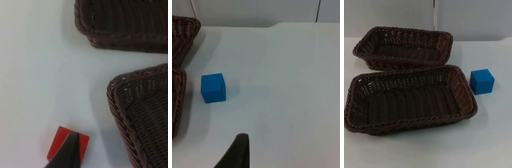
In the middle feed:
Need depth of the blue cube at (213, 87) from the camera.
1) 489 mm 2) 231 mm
1) 489 mm

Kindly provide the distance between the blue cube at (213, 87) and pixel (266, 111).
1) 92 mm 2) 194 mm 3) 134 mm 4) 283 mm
3) 134 mm

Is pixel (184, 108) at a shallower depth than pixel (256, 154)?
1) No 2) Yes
1) No

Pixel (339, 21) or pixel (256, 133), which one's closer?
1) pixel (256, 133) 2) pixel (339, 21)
1) pixel (256, 133)

